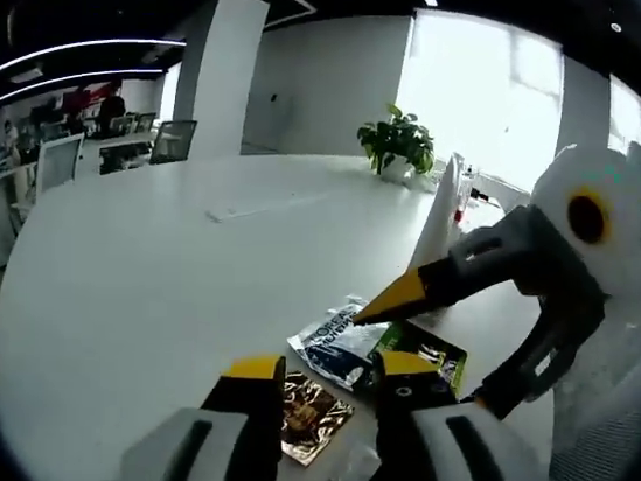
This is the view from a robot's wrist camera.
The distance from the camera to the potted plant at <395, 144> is 99.1 cm.
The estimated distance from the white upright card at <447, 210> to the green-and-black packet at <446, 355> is 14.9 cm.
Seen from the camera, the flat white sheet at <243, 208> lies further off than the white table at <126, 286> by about 26.7 cm.
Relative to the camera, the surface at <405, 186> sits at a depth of 103.3 cm.
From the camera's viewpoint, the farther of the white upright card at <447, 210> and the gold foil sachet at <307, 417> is the white upright card.
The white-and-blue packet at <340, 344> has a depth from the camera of 21.7 cm.
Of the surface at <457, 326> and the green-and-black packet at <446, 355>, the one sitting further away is the surface at <457, 326>.
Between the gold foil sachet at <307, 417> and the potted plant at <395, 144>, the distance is 106.4 cm.
